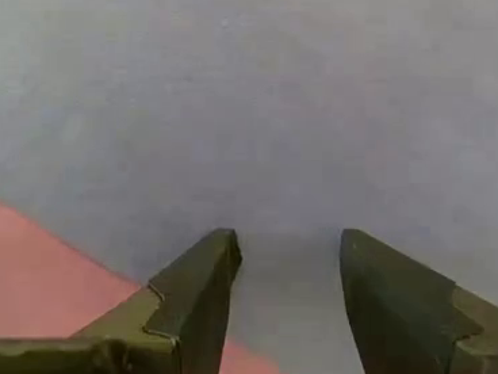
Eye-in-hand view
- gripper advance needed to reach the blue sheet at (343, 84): 7 mm
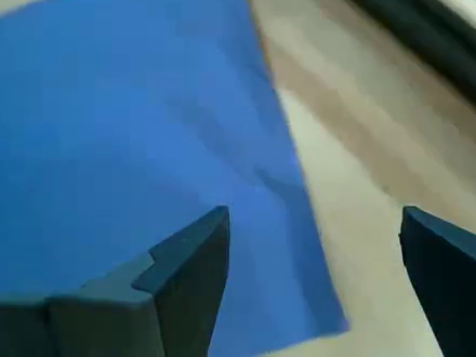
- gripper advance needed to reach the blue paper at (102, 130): 97 mm
